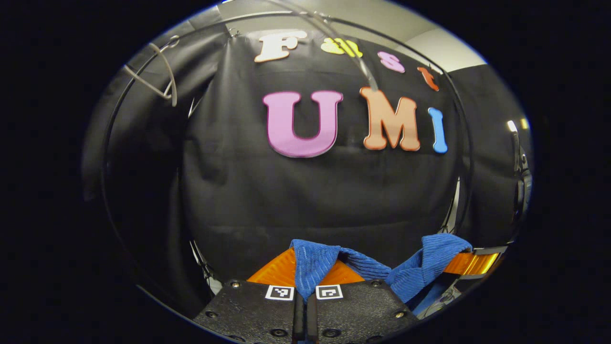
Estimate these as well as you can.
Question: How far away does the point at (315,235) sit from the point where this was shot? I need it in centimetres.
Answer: I'd say 53.2 centimetres.

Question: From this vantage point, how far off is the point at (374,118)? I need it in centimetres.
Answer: Close to 51.6 centimetres.

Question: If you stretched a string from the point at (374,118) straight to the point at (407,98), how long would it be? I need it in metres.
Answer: I'd say 0.286 metres.

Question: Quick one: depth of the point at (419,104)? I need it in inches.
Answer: It's roughly 21.5 inches from the lens.

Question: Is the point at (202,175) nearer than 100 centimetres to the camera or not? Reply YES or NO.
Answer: YES

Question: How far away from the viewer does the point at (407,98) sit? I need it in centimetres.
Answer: About 53.2 centimetres.

